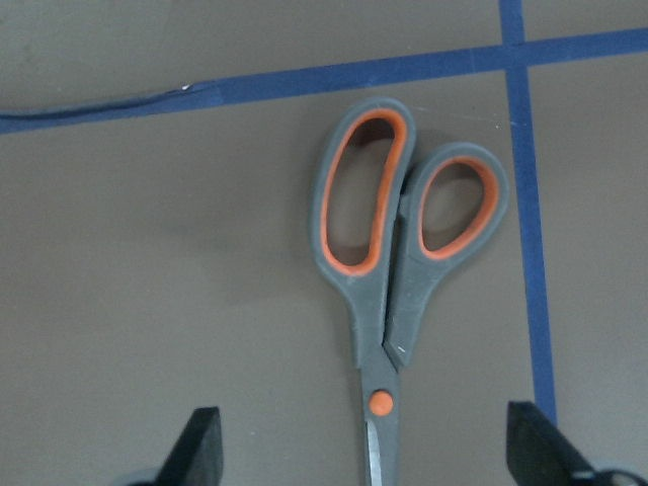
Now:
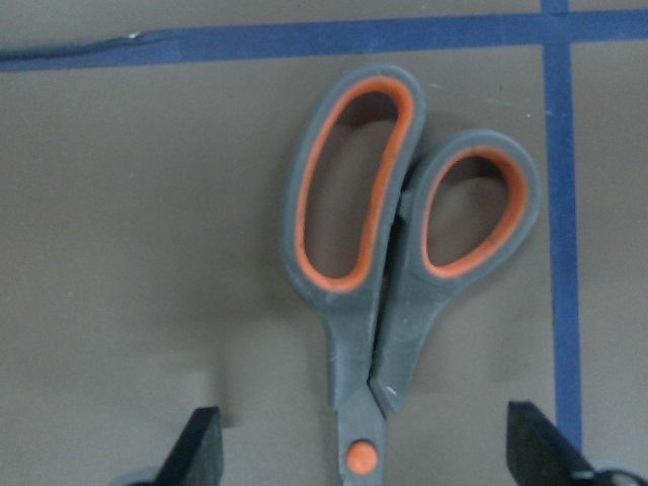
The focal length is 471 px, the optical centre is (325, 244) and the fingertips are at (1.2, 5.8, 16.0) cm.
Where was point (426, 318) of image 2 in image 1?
[425, 292]
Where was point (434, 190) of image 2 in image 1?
[426, 192]
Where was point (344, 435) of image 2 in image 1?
[366, 387]
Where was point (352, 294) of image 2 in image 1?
[367, 277]
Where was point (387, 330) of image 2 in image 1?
[395, 303]
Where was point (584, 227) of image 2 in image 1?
[546, 212]
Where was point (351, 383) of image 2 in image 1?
[369, 346]
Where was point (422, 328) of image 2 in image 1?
[422, 299]
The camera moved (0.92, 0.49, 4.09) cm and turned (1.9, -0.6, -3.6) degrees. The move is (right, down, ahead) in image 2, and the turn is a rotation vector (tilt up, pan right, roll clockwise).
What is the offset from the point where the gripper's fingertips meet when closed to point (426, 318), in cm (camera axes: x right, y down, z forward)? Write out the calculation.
Same point in image 1: (425, 292)
Lens distortion: small
Corrected for the turn = (425, 292) rotated by (-1.9, 0.6, 3.6) degrees = (427, 314)
Shift in y = 314 - 318 = -4 px, too small to triangulate
Depth by eye ~ 14.6 cm
Right of the camera = (x - centre x) * depth / focal length = (426 - 325) * 14.6 / 471 = 3.1 cm
Down from the camera = (y - centre y) * depth / focal length = (318 - 244) * 14.6 / 471 = 2.3 cm
From the fingertips = (right, down, depth) - fingertips = (3.1, 2.3, 14.6) - (1.2, 5.8, 16.0) = (1.9, -3.5, -1.4) cm
Would the fingertips close on that exact spot? no
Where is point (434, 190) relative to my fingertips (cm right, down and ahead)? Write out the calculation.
Same point in image 1: (426, 192)
Lens distortion: small
Corrected for the turn = (426, 192) rotated by (-1.9, 0.6, 3.6) degrees = (433, 214)
Shift in y = 214 - 190 = 24 px
Pixels from centre = 214 - 244 = -30 px
Depth = (focal length * move down - pixels from centre * move ahead) / shift = (471 * 0.49 - (-30) * 4.09) / 24 = (230.79 - (-122.7)) / 24 = 353.49 / 24 = 14.7 cm
Right of the camera = (x - centre x) * depth / focal length = (434 - 325) * 14.7 / 471 = 3.4 cm
Down from the camera = (y - centre y) * depth / focal length = (190 - 244) * 14.7 / 471 = -1.7 cm
From the fingertips = (right, down, depth) - fingertips = (3.4, -1.7, 14.7) - (1.2, 5.8, 16.0) = (2.2, -7.5, -1.3) cm
Would the fingertips close on that exact spot? no
